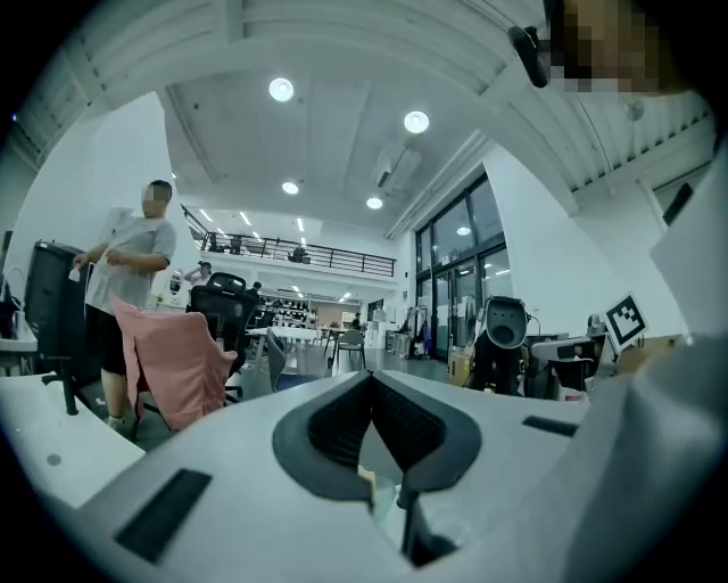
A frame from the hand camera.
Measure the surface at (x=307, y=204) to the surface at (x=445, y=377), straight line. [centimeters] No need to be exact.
697

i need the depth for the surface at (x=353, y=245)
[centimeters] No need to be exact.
664

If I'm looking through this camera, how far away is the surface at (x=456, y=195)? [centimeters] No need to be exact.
410

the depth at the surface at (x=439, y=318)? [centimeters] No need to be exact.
447

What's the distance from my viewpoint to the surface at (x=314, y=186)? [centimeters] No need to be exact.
563

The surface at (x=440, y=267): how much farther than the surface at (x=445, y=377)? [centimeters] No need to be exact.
186

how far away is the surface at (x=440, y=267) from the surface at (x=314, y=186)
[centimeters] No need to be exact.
520

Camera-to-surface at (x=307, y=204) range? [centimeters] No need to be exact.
609

